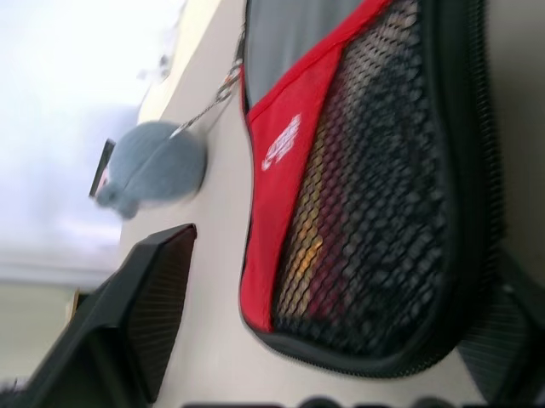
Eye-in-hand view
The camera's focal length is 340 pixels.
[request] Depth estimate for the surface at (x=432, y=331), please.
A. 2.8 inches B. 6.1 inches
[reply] A
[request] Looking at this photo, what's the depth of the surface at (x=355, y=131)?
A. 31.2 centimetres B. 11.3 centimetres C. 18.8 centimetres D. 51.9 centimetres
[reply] B
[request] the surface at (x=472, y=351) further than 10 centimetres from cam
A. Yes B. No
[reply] B
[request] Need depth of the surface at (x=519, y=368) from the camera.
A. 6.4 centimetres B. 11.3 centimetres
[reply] A
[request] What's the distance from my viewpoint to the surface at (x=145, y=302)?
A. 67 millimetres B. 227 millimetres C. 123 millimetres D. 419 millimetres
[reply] A
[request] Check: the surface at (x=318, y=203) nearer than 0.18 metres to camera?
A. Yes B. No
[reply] A
